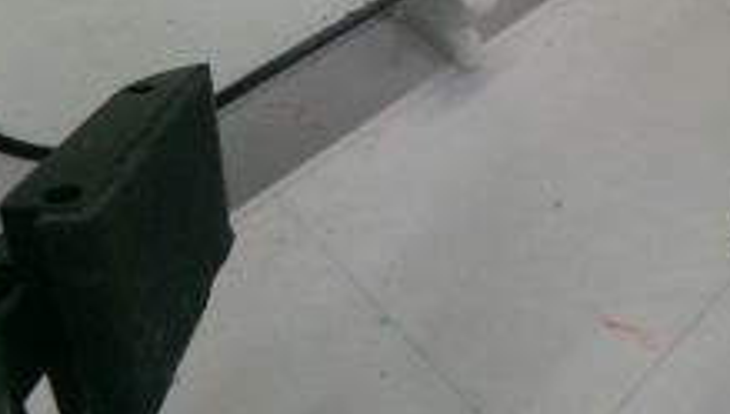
(1) Not the pixel distance, the real one: how far is the surface at (x=88, y=212) from the surface at (x=245, y=255)? No need to be exact.
Solution: 4 inches
(2) If I'm looking through this camera, how far away is the surface at (x=35, y=28)?
(A) 6 inches (B) 3 inches
Solution: A
(3) Which is further off, the surface at (x=481, y=31) or the surface at (x=88, y=212)?
(A) the surface at (x=88, y=212) (B) the surface at (x=481, y=31)
Solution: B
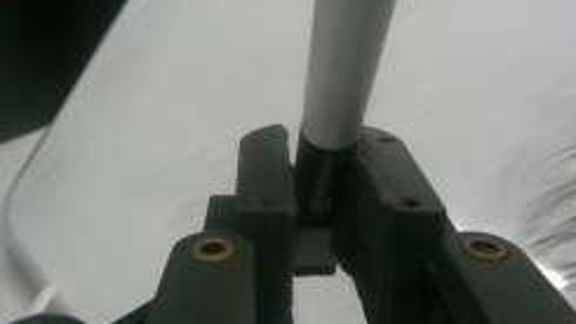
(4) Not the pixel distance, the real one: how far is the surface at (x=572, y=52) from the surface at (x=487, y=278)?
(A) 6 inches (B) 13 inches (C) 29 inches
Solution: A
(5) If I'm looking through this camera, how far away is the surface at (x=476, y=207)?
(A) 13 inches (B) 23 inches (C) 4 inches (D) 7 inches
Solution: D
(6) Which is further off, the surface at (x=572, y=52) or the surface at (x=69, y=285)?
(A) the surface at (x=69, y=285) (B) the surface at (x=572, y=52)
Solution: A
